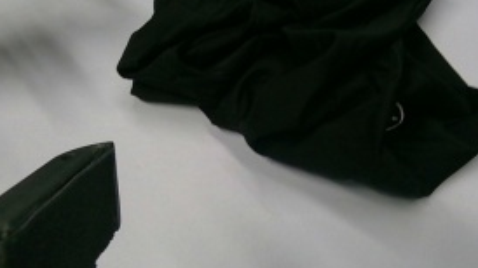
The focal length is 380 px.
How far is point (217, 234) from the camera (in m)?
0.200
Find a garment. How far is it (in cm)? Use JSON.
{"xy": [323, 54], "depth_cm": 20.6}
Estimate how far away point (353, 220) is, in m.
0.190
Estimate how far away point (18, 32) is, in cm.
40.6
